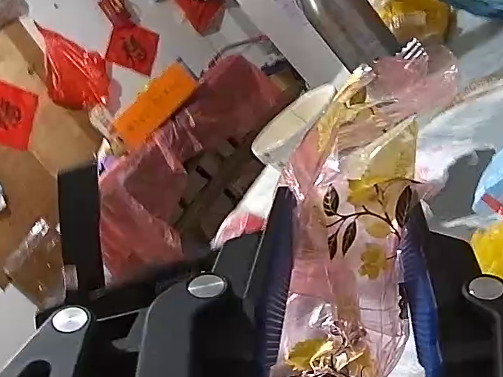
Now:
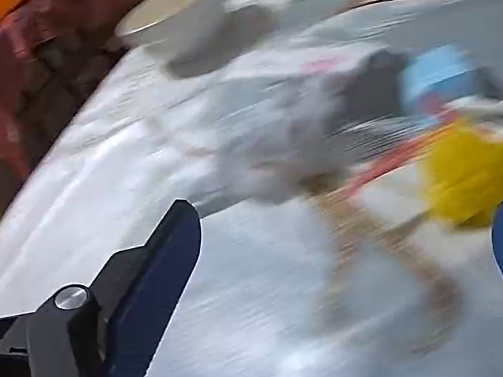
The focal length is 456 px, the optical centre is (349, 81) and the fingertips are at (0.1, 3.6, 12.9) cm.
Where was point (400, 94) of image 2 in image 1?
[475, 195]
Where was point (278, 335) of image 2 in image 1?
out of view
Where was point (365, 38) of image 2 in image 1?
[458, 139]
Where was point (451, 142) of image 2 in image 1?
[492, 242]
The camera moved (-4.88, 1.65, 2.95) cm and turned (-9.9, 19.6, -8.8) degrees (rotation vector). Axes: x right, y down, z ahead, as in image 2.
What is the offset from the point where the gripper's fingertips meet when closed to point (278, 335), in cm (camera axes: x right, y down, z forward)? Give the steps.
In image 1: out of view, so can't triangulate
Depth ~ 17.2 cm
Right of the camera ~ -3.1 cm
Down from the camera ~ 10.9 cm
Offset = (right, down, depth) - fingertips = (-3.1, 10.9, 17.2) - (0.1, 3.6, 12.9) = (-3.2, 7.3, 4.3) cm
Between the fingers? no
